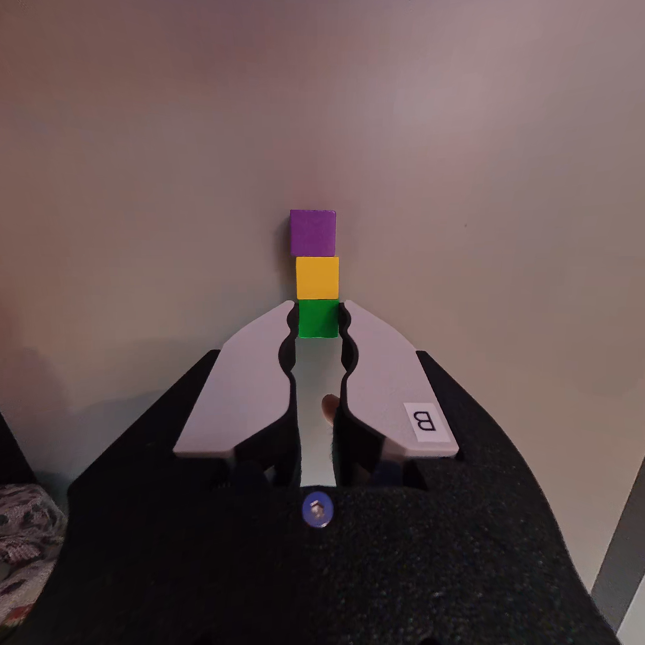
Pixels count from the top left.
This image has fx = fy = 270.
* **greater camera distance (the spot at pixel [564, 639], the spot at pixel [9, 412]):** the spot at pixel [9, 412]
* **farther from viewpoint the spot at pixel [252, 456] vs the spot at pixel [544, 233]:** the spot at pixel [544, 233]
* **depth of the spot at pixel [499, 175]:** 5.4 inches
